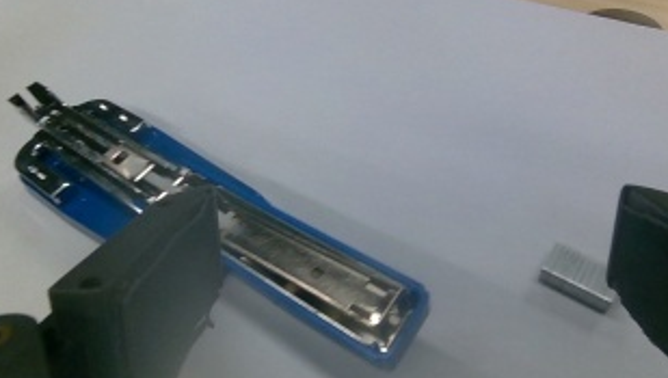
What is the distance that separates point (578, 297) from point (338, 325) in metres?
0.084

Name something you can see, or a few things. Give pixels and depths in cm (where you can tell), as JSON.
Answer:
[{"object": "staple strip", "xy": [576, 275], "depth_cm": 15.2}, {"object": "opened blue stapler", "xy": [228, 232]}]

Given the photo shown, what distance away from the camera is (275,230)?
0.156m

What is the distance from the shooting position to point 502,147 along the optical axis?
19.9 centimetres

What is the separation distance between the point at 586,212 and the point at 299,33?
7.49 inches

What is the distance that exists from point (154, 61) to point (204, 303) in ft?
0.798

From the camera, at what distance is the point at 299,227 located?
6.09 inches

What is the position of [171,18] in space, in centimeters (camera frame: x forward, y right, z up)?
(32.1, -10.8, 11.5)

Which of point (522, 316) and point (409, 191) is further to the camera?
point (409, 191)

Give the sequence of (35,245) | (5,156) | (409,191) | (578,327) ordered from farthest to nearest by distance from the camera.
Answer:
1. (5,156)
2. (35,245)
3. (409,191)
4. (578,327)

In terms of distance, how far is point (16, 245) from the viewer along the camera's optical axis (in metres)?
0.223

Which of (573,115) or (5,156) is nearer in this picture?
(573,115)

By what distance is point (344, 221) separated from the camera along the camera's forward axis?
0.636 feet

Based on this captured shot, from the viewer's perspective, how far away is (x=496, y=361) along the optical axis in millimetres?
149

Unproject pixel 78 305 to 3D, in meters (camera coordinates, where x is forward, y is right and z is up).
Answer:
(0.063, -0.032, -0.015)

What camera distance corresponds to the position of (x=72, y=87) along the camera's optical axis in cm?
29.3

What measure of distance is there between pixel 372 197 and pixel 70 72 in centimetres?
22.2

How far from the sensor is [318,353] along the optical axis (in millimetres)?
164
